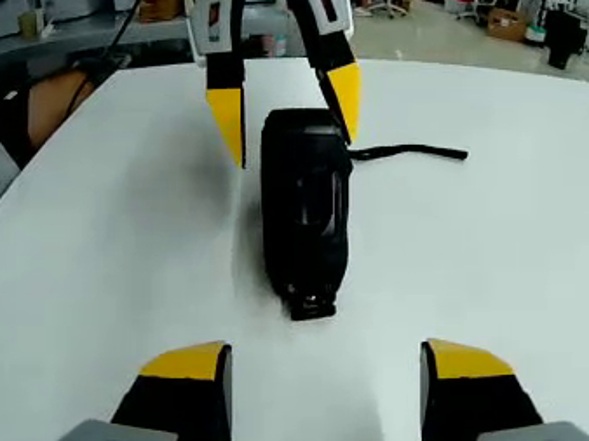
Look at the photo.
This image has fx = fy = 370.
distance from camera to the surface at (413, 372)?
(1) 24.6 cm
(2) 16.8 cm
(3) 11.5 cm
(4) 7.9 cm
2
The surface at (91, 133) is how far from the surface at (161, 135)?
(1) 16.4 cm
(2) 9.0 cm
2
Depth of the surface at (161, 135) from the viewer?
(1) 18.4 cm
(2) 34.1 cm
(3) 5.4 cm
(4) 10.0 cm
2
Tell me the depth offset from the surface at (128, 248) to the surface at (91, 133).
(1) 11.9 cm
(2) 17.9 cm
1
